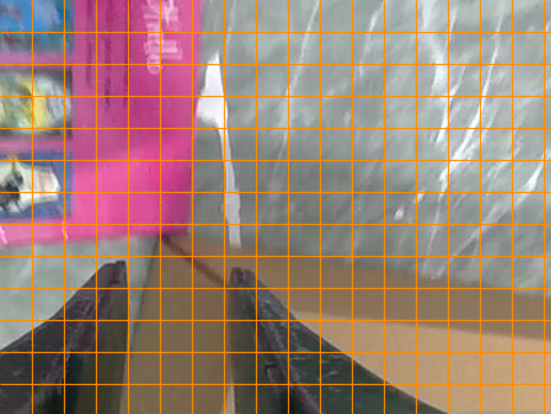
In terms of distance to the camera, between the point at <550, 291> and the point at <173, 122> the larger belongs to the point at <550, 291>.
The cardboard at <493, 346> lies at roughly 21.4 centimetres from the camera.
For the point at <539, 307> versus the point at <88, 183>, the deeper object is the point at <539, 307>.
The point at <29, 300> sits 19.9 centimetres from the camera.
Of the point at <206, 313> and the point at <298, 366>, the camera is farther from the point at <206, 313>.
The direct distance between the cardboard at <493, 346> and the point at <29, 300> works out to 14.2 centimetres.
